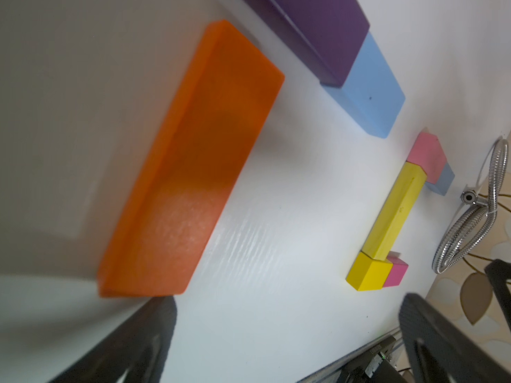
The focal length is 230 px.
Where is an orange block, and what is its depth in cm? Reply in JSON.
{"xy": [189, 161], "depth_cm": 7.7}
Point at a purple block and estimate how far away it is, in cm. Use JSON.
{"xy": [302, 12], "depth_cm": 8.2}
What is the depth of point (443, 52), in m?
0.190
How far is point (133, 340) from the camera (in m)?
0.071
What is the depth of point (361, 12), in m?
0.099
